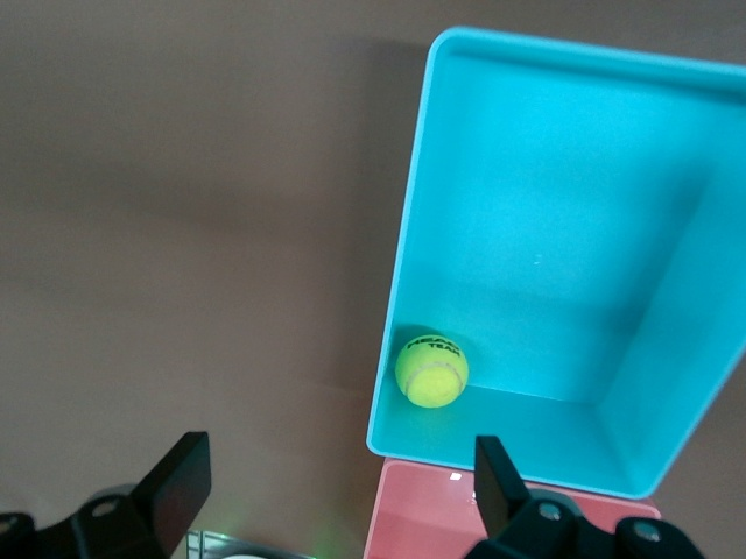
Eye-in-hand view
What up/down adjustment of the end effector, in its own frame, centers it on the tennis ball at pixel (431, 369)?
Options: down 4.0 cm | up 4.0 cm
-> down 4.0 cm
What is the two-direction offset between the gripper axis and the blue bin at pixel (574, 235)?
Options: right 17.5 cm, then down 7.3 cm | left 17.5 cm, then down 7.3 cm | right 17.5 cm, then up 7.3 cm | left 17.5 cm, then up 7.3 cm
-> right 17.5 cm, then up 7.3 cm
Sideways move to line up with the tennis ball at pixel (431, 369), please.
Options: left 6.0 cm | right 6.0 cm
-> right 6.0 cm
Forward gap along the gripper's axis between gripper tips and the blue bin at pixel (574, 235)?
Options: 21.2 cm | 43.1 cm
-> 21.2 cm
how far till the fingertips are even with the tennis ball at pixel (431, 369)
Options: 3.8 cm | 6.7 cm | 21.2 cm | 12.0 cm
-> 21.2 cm
